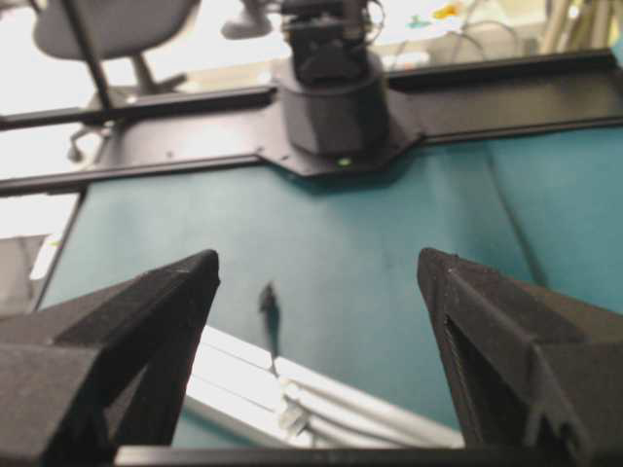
Camera distance of the point at <51, 62>? No need to be exact.
Around 282 cm.
Camera distance of the point at <488, 57>? No need to be exact.
Around 111 cm.
Camera distance of the point at <391, 361>? No need to be exact.
Around 52 cm.
Camera distance of the point at <394, 71>? No need to be exact.
Around 87 cm.
Camera distance of the point at <567, 173>? No need to be exact.
Around 68 cm.
Camera distance of the point at <231, 137>? No need to be exact.
Around 82 cm.
distance camera the point at <306, 147>
No need to be exact.
Roughly 73 cm from the viewpoint.
how far apart the point at <231, 137> and the point at <394, 71>
No need to be exact.
Estimated: 25 cm.
